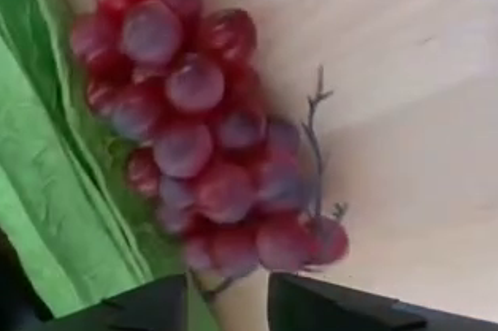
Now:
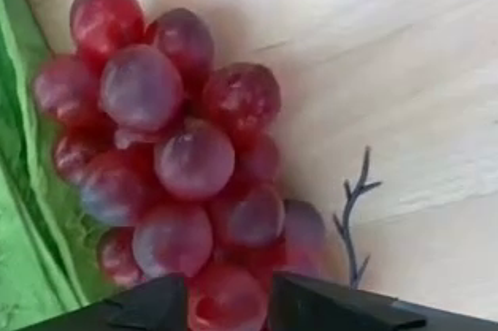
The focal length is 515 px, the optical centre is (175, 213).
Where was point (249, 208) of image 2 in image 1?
[238, 120]
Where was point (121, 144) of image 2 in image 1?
[138, 79]
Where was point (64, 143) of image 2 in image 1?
[93, 83]
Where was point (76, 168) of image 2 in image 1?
[105, 101]
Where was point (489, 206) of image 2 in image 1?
[423, 109]
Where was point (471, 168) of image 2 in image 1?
[407, 80]
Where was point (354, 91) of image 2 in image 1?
[314, 26]
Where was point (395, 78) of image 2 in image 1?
[344, 13]
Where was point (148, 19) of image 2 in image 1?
out of view
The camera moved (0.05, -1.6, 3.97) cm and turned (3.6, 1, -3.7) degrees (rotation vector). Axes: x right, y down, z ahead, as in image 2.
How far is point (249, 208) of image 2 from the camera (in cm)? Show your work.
Same point in image 1: (238, 120)
Lens distortion: small
Without the rotation = (238, 120) rotated by (-3.6, -1, 3.7) degrees = (233, 157)
Shift in y = 157 - 208 = -51 px
Pixels from centre = 157 - 213 = -56 px
Depth = (focal length × move down - pixels from centre × move ahead) / shift = (515 × (-1.6) - (-56) × 3.97) / (-51) = (-824 - (-222.32)) / (-51) = -601.68 / (-51) = 11.8 cm
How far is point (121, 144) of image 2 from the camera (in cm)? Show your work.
Same point in image 1: (138, 79)
Lens distortion: small
Without the rotation = (138, 79) rotated by (-3.6, -1, 3.7) degrees = (137, 111)
Shift in y = 111 - 144 = -33 px
Pixels from centre = 111 - 213 = -102 px
Depth = (focal length × move down - pixels from centre × move ahead) / shift = (515 × (-1.6) - (-102) × 3.97) / (-33) = (-824 - (-404.94)) / (-33) = -419.06 / (-33) = 12.7 cm
